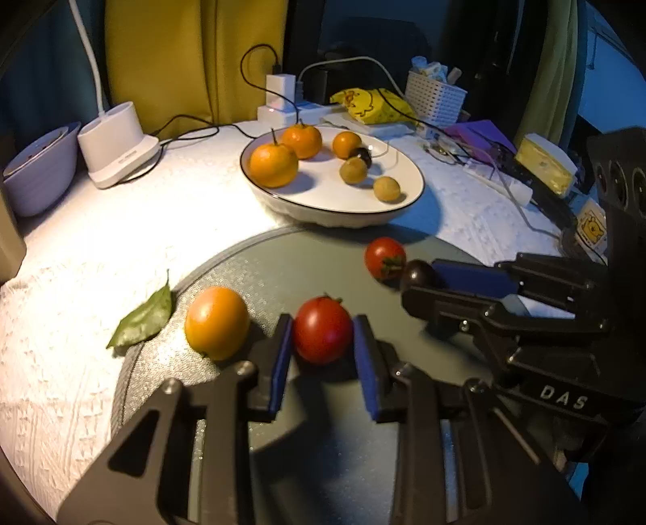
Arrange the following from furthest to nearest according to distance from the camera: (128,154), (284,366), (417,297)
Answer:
1. (128,154)
2. (417,297)
3. (284,366)

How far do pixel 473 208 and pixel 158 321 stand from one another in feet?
1.083

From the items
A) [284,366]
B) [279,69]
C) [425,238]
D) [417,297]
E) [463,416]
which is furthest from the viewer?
[279,69]

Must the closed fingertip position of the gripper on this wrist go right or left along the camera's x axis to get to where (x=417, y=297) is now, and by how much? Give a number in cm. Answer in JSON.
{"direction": "right", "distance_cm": 5.0}

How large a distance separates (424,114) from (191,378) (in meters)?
0.529

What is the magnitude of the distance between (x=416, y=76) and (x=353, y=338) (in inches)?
20.02

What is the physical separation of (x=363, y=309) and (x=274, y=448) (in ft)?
0.318

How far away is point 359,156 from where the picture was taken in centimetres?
24.2

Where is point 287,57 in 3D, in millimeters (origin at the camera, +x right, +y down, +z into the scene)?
(-62, -370, 334)

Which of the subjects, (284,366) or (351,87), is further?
(351,87)

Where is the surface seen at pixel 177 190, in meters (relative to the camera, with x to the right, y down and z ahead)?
(-0.144, -0.070, 0.211)

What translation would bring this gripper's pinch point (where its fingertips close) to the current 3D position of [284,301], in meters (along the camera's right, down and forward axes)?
(-0.022, -0.010, 0.017)

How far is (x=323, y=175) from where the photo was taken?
24.1 cm

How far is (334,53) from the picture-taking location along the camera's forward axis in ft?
1.264

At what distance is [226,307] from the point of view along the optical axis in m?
0.107

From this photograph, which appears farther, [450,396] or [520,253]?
[520,253]

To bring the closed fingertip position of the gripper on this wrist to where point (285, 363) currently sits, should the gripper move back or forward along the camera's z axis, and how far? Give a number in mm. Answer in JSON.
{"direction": "back", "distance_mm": 39}

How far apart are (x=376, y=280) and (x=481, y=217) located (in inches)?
7.35

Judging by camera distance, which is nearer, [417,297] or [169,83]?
[417,297]

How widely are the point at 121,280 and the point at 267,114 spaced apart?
318 mm

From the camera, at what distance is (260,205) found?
0.682 feet

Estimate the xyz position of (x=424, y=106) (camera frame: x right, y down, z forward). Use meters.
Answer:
(0.203, -0.304, 0.385)

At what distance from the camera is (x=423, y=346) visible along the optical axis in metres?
0.137

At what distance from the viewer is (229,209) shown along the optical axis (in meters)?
0.201

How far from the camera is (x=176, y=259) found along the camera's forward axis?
157mm

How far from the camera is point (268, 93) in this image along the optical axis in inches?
12.59

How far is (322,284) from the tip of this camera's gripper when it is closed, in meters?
0.034
